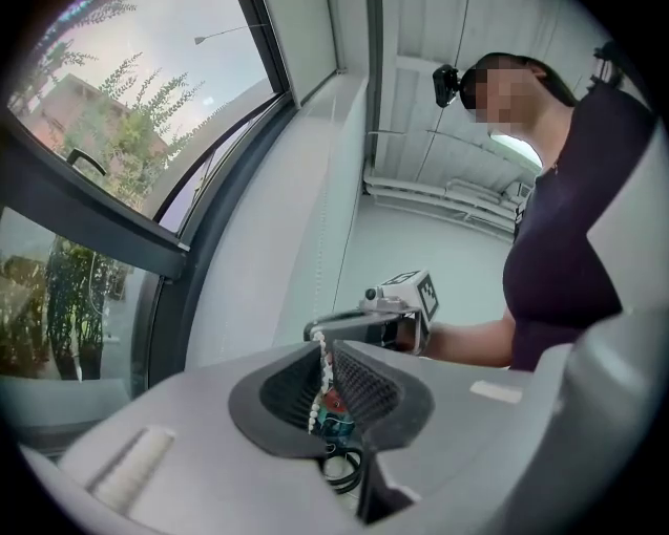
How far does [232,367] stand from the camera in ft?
0.20

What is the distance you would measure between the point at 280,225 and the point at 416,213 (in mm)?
2231

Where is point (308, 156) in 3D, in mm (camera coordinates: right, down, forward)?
(-74, -318, 395)

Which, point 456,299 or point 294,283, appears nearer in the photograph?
point 294,283

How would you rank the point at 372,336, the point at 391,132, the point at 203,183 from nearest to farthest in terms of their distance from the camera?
the point at 372,336
the point at 203,183
the point at 391,132

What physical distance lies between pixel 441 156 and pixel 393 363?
2.25 meters

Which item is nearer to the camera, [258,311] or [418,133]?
[258,311]

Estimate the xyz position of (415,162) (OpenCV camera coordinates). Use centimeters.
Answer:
(98.9, -127.9, 159.6)

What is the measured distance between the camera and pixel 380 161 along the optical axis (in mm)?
1577

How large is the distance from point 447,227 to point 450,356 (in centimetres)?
236.8

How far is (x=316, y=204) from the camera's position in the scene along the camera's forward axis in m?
0.35

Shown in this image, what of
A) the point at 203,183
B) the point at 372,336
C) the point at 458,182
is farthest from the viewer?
the point at 458,182

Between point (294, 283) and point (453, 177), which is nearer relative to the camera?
point (294, 283)

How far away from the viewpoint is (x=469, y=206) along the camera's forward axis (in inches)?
65.04

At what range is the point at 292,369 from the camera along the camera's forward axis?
0.07 meters

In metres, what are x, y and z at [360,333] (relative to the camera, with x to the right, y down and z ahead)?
(0.026, 0.065, 0.149)

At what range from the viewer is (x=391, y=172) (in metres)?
1.83

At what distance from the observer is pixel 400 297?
0.20 meters

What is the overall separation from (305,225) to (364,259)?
1.61 metres

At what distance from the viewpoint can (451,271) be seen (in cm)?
177.0

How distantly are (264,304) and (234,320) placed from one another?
8.0cm

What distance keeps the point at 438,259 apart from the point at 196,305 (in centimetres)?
225.9

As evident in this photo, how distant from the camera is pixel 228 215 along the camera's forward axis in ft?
1.19
